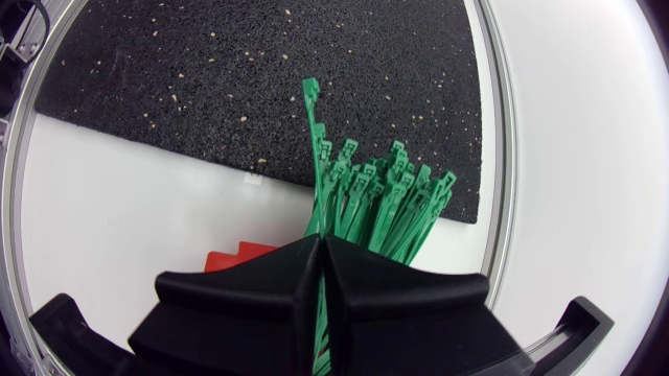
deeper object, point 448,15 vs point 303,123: point 448,15
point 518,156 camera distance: 0.34 metres
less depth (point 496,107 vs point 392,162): point 392,162
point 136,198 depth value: 0.15 metres
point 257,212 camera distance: 0.19 metres
